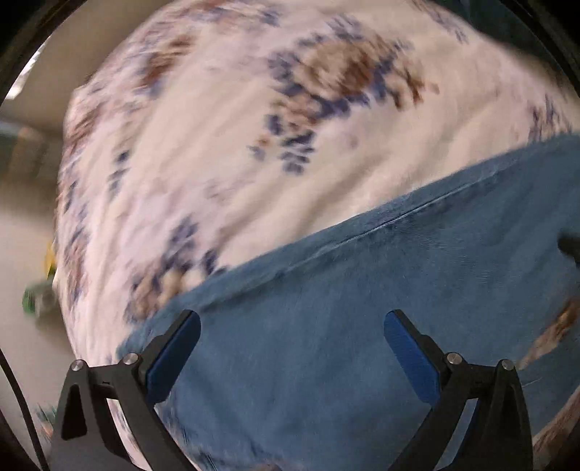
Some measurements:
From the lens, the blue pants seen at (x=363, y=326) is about 14.6 cm away.
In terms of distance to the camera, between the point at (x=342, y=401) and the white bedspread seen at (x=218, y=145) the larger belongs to the white bedspread seen at (x=218, y=145).
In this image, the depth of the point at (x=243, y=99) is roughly 17.5 cm.
